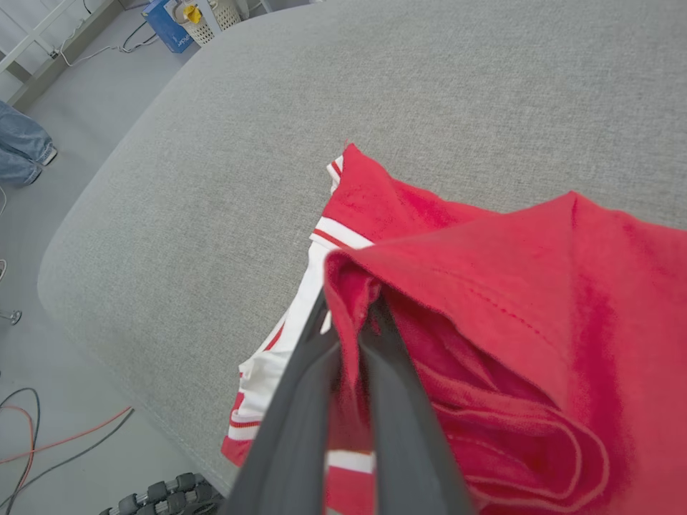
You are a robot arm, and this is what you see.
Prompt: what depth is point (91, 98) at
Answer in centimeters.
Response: 179.6cm.

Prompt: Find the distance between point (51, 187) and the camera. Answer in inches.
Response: 62.2in.

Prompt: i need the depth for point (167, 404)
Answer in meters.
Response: 0.246m.

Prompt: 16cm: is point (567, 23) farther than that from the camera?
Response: Yes.

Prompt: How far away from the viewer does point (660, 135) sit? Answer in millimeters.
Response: 174mm.

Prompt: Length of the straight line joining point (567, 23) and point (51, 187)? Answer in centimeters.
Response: 203.6cm.

